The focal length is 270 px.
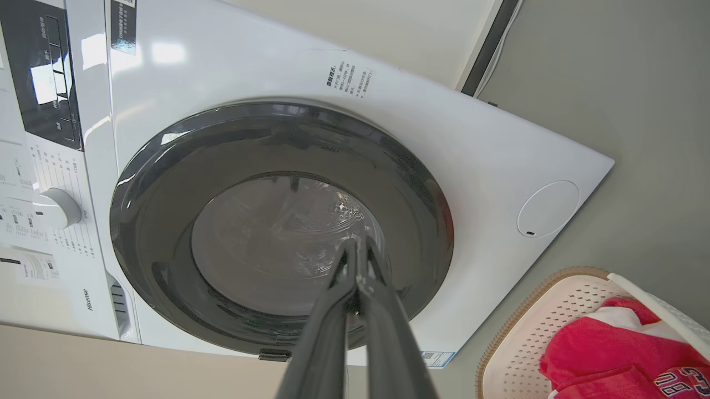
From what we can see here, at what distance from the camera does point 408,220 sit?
1.105 feet

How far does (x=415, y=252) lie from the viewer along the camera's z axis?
1.190 feet

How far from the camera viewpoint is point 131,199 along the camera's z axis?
0.924 feet

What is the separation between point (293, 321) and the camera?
1.611 feet

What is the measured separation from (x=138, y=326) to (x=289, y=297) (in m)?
0.26

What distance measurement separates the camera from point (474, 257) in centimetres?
42.2

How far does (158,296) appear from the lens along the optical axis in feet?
1.20

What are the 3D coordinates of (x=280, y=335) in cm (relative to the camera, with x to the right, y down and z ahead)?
(-13.1, 24.6, 49.2)

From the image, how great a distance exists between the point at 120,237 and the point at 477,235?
46.2 cm

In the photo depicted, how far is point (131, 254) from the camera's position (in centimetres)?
31.9

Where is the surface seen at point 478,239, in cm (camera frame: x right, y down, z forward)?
(19.0, 5.8, 40.5)

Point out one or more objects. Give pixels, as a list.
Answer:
- basket (532, 337)

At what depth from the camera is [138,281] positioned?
1.127ft
